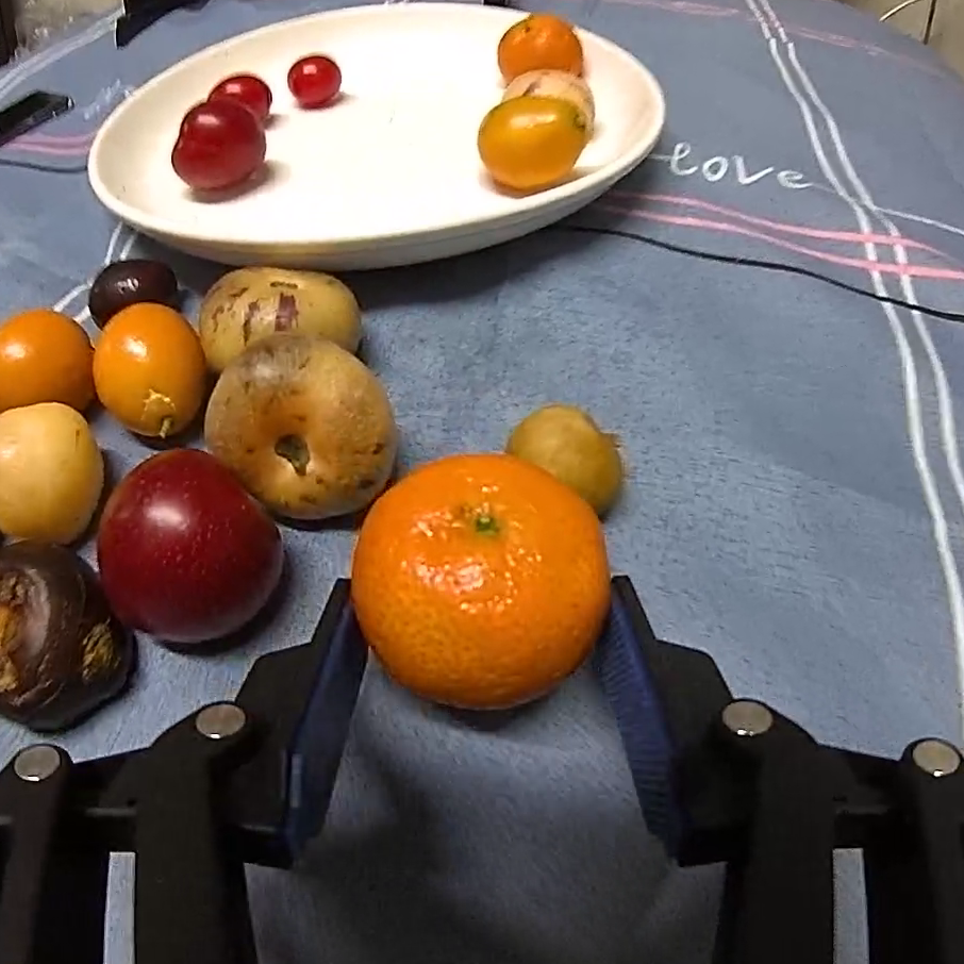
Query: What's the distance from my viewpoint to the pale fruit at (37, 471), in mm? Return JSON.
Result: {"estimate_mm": 132}
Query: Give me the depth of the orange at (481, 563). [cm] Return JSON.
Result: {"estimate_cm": 10}
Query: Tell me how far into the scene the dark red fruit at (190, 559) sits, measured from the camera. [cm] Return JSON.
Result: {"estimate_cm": 12}
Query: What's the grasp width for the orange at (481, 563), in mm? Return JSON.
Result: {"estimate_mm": 42}
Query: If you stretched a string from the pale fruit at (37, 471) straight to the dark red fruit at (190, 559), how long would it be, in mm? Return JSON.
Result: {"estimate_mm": 56}
